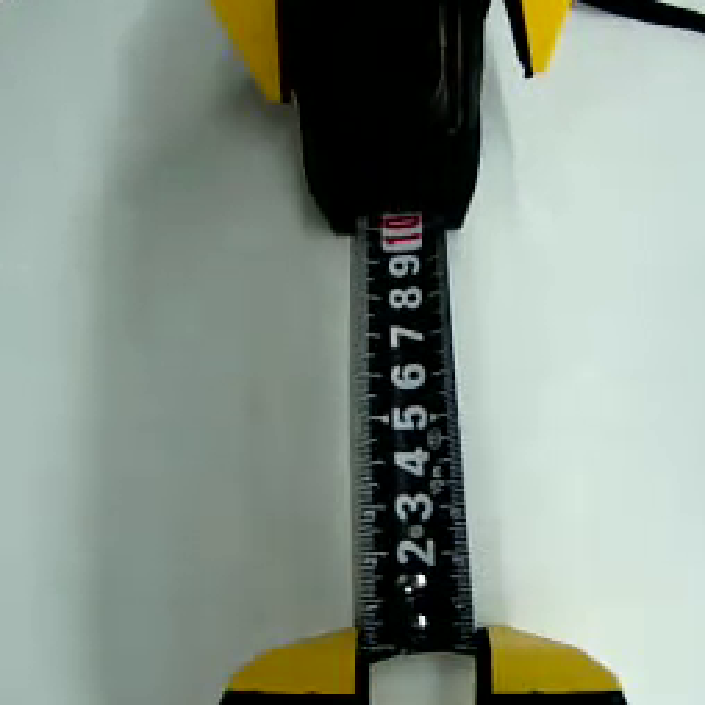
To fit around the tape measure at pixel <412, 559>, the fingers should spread 2 cm.
